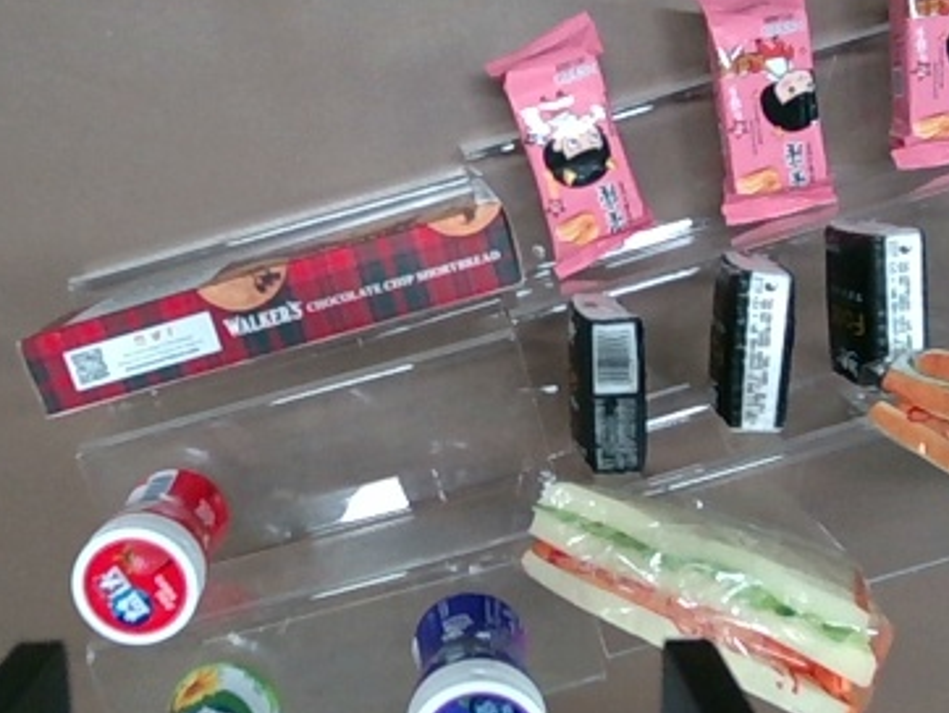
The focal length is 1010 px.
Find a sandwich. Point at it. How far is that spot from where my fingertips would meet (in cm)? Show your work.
Where the fingertips would meet: at (375, 650), depth ≈ 15.5 cm
Sandwich: at (790, 617), depth ≈ 36.4 cm
Ahead = object depth − fingertip depth = 36.4 − 15.5 = 20.9 cm
Right of the fingertips ≈ 13.7 cm
Down from the fingertips ≈ 6.1 cm
Total distance = √(ahead² + right² + down²) = √(20.9² + 13.7² + 6.1²) = 25.7 cm
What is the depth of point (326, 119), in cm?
57.2
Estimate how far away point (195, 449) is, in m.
0.576
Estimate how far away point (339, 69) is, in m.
0.568
